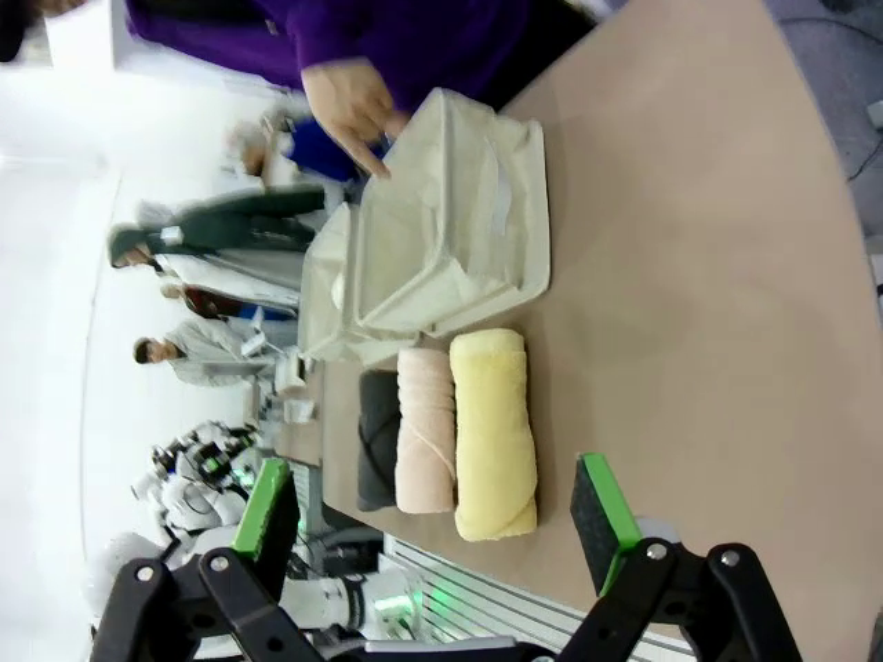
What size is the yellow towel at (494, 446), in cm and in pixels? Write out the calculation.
Real span ≈ 20.9 cm
Edge pixels: (490, 330), (498, 538)
Apparent span = √((498 − 490)² + (538 − 330)²) = 208 px
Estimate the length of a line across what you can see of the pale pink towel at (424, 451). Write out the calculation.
Real span ≈ 20.7 cm
Edge pixels: (424, 349), (424, 512)
Apparent span = 512 − 349 = 163 px
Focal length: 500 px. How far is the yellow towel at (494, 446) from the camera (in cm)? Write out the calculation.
Distance = focal length × real span / apparent span = 500 × 20.9 / 208 = 50.2 cm
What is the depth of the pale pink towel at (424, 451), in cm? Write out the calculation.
Distance = focal length × real span / apparent span = 500 × 20.7 / 163 = 63.5 cm
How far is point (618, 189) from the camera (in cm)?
43.1
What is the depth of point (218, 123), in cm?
451.9
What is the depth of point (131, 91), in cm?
375.4
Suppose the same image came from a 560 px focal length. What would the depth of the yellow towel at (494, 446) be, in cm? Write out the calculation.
Distance = focal length × real span / apparent span = 560 × 20.9 / 208 = 56.3 cm
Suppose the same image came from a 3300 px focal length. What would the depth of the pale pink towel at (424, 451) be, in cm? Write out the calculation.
Distance = focal length × real span / apparent span = 3300 × 20.7 / 163 = 419.1 cm
